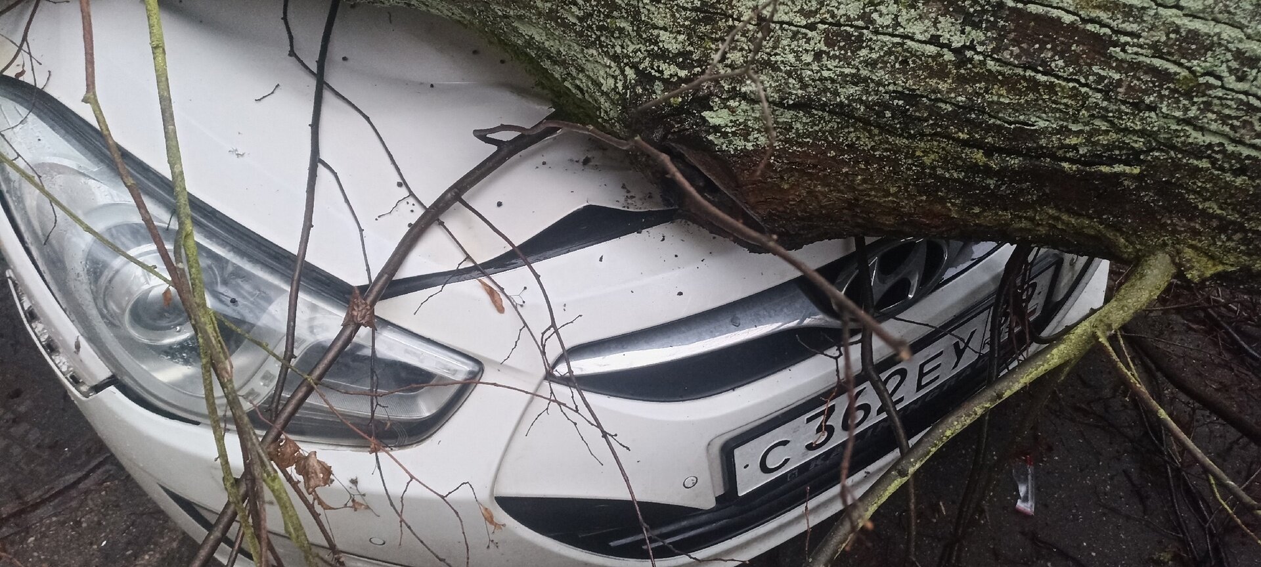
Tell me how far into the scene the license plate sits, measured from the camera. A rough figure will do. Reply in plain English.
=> Approximately 40 in.
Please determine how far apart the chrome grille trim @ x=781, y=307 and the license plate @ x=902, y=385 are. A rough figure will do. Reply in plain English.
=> Approximately 9 in.
